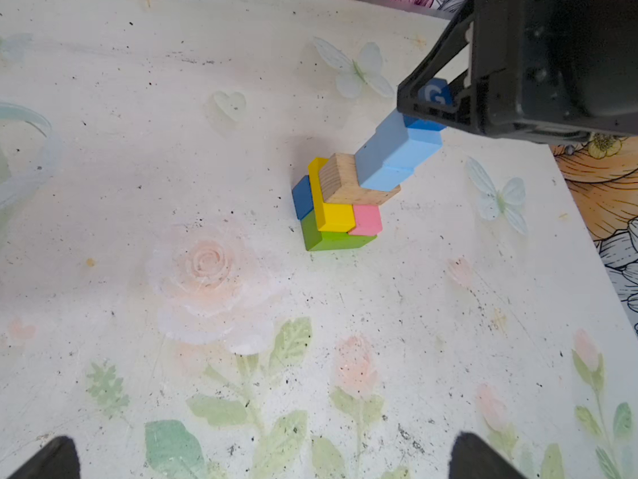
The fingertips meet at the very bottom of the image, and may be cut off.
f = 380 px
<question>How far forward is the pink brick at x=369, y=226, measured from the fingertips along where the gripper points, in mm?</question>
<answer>About 244 mm along the axis.</answer>
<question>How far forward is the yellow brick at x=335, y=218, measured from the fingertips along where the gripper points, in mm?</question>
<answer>About 235 mm along the axis.</answer>
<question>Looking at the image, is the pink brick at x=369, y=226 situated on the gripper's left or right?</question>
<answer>Right, I think.</answer>
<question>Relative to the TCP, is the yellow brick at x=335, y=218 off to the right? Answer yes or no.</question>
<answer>yes</answer>
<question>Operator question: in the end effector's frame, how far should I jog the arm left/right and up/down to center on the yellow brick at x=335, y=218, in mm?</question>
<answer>Go 61 mm to the right and 41 mm down.</answer>
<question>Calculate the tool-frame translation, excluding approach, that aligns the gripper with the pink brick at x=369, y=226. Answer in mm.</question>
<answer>The in-plane displacement from the gripper axis to the pink brick at x=369, y=226 amounts to 94 mm to the right and 52 mm down.</answer>
